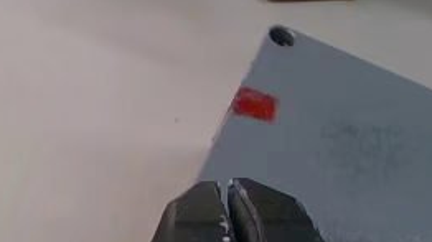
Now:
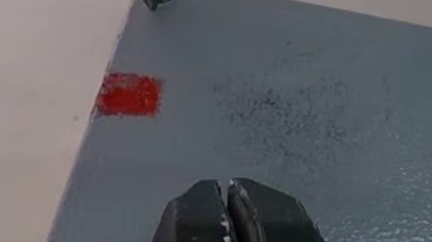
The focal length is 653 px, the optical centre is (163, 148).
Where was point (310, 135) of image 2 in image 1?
[374, 156]
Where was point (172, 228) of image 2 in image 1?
on the gripper
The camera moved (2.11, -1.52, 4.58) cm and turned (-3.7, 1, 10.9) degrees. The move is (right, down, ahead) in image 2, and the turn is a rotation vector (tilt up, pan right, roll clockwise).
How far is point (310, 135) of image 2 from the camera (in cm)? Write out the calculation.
In image 1: (374, 156)
Lens distortion: small
Without the rotation = (374, 156) rotated by (3.7, -1, -10.9) degrees = (356, 75)
Parallax in y = 75 − 135 = -60 px
Pixels from centre = 75 − 148 = -73 px
Depth = (focal length × move down − pixels from centre × move ahead) / parallax = (653 × (-1.52) − (-73) × 4.58) / (-60) = (-992.56 − (-334.34)) / (-60) = -658.22 / (-60) = 11.0 cm
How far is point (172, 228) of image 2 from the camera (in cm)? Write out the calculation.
In image 1: it moves with the camera, so can't triangulate
Depth by eye ≈ 8.4 cm
